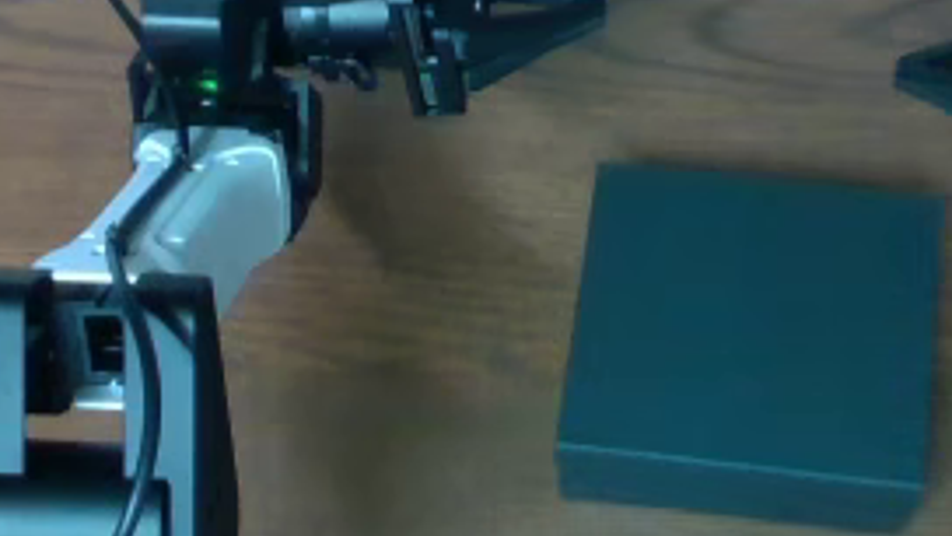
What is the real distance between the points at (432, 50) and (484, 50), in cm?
2.7
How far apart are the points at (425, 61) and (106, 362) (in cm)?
25.2
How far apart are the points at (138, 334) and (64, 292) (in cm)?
4.3
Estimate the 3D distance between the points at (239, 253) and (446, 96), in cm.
15.7
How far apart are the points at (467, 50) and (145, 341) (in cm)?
26.5
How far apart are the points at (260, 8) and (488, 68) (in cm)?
11.5
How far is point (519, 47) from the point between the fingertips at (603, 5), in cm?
4.7
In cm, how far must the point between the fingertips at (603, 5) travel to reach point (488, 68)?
6.5
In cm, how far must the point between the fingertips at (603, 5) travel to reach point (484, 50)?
6.6
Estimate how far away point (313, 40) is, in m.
0.772
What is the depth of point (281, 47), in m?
0.774
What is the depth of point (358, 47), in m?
0.775
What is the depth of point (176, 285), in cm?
58.9
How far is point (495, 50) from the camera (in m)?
0.779
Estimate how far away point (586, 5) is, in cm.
78.7
